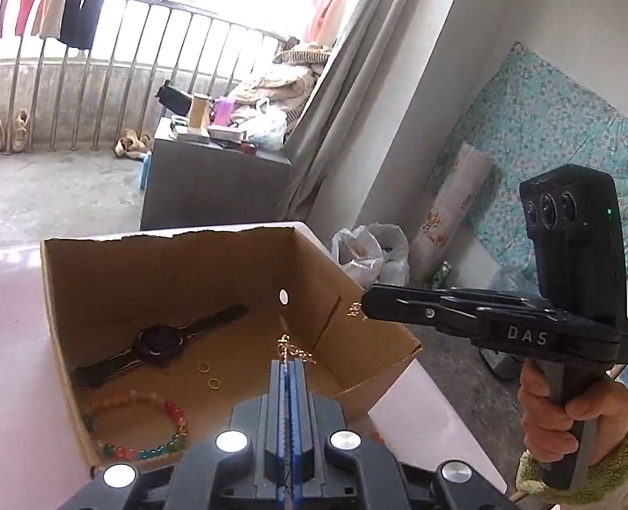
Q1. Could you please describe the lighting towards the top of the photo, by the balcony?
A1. Very bright, with overexposed daylight

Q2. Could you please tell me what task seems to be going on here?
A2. Someone seems to be using hand-held grippers to handle small pieces of jewellery in or around a cardboard box.

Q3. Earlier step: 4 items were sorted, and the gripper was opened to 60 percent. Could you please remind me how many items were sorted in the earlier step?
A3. 4 items

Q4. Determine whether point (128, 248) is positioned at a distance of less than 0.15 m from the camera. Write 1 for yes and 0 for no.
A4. 0

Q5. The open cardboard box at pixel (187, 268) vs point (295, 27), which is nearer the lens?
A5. open cardboard box at pixel (187, 268)

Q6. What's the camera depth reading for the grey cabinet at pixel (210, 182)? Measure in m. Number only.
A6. 1.489

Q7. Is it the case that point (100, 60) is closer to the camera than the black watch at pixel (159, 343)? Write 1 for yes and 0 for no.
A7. 0

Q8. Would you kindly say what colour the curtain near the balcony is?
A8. The curtain is grey.

